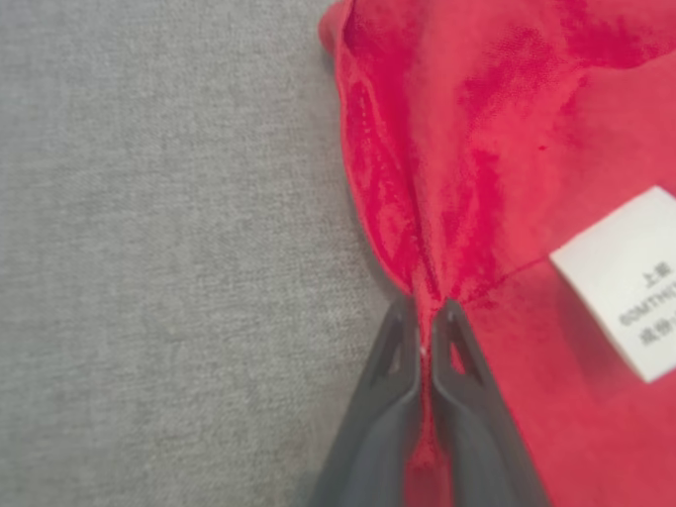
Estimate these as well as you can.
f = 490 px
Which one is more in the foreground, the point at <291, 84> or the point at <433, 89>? the point at <433, 89>
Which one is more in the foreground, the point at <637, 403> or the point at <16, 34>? the point at <637, 403>
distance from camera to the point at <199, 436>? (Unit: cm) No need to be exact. 11 cm
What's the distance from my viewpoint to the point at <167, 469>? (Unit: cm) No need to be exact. 10 cm
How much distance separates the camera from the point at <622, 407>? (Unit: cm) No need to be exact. 9 cm
